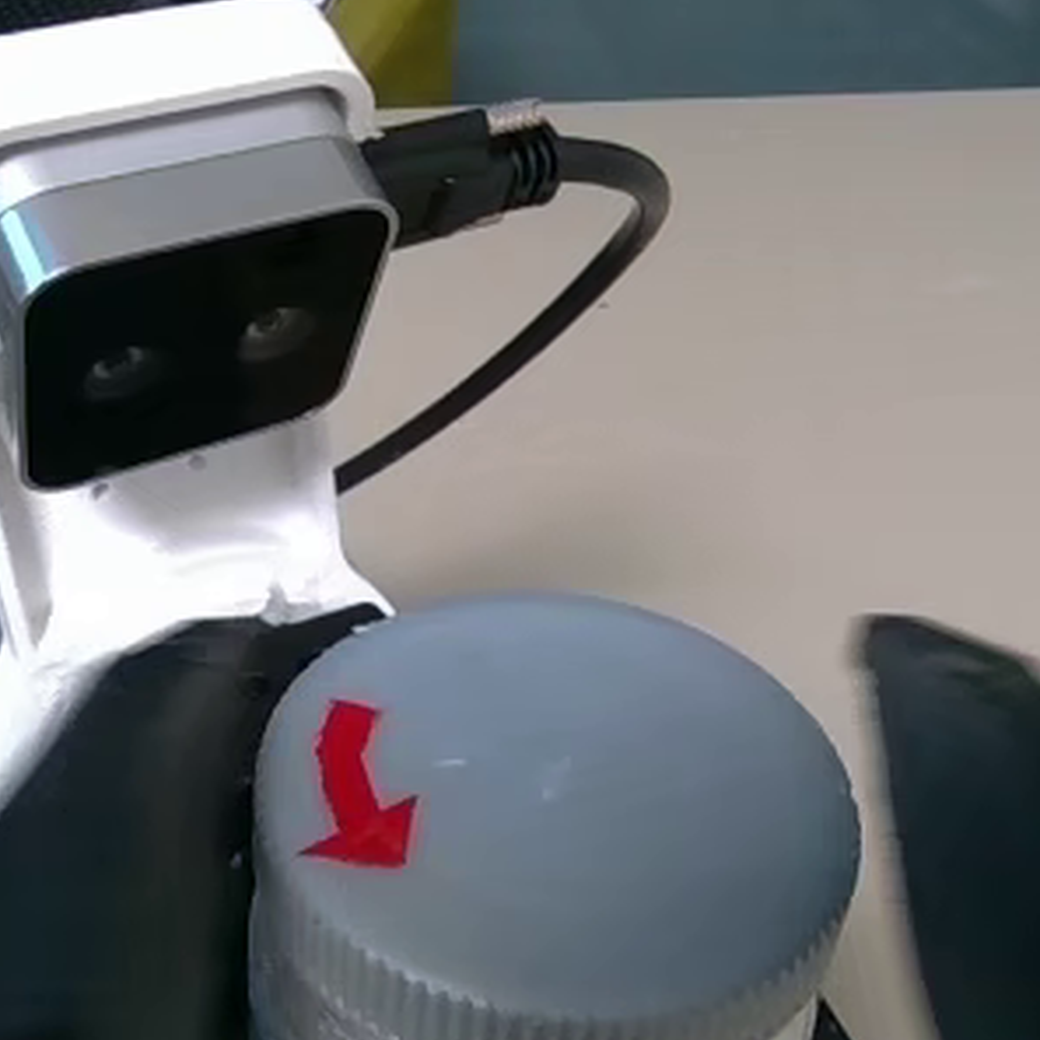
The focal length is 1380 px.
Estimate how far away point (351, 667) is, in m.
0.119
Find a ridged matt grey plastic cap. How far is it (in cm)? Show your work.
Location: (604, 901)
Endpoints: (260, 843), (856, 843)
Size in the image = 856 - 260 = 596 px
Actual size ≈ 4.7 cm
Depth = focal length · actual size / size in the image = 1380 · 4.7 / 596 = 10.9 cm
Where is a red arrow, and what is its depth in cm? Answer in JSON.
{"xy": [369, 835], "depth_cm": 10.5}
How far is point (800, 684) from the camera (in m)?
0.382
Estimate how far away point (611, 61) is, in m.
1.138
